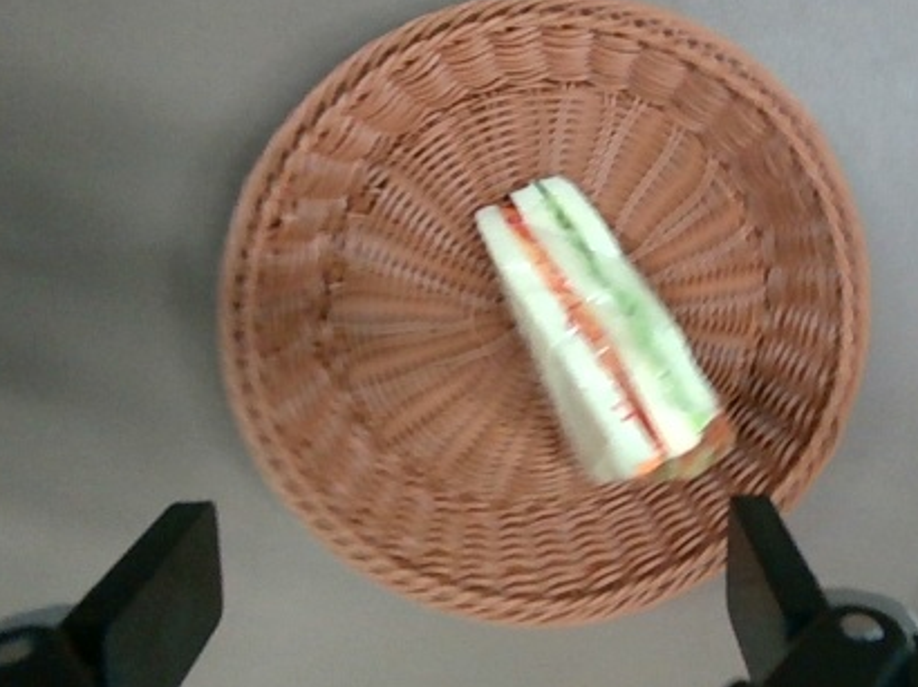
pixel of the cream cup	no cream cup in view
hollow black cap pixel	no hollow black cap in this image
